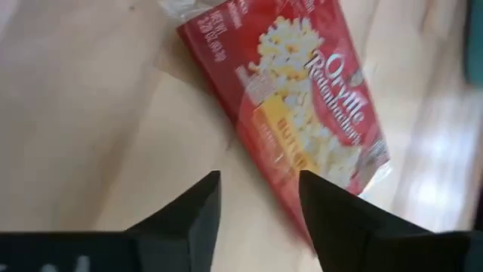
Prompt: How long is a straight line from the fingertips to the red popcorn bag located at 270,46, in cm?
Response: 6.8 centimeters

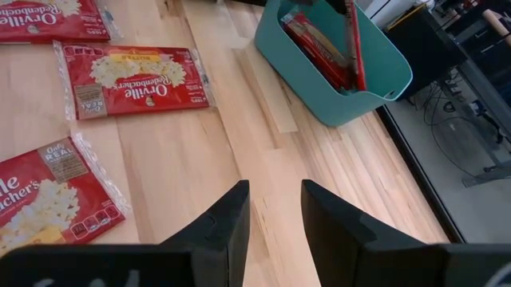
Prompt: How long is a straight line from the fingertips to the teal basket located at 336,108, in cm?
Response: 35.3 centimeters

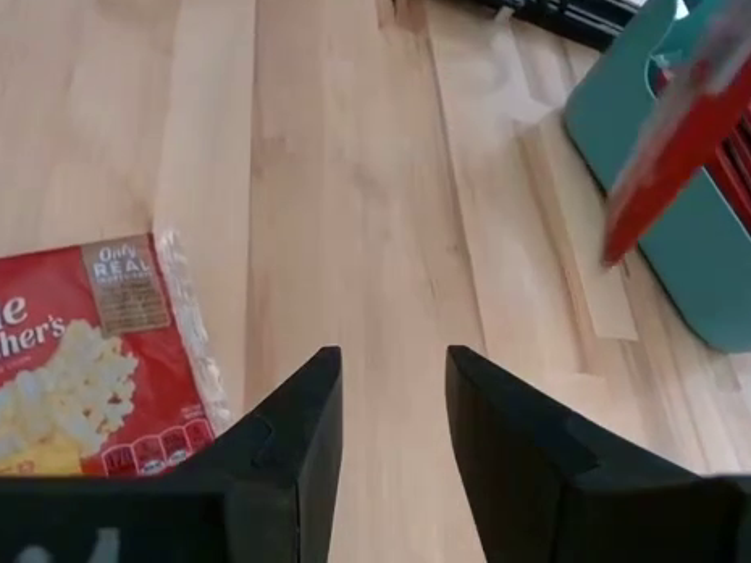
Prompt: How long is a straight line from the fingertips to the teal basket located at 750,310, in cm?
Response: 34.2 centimeters

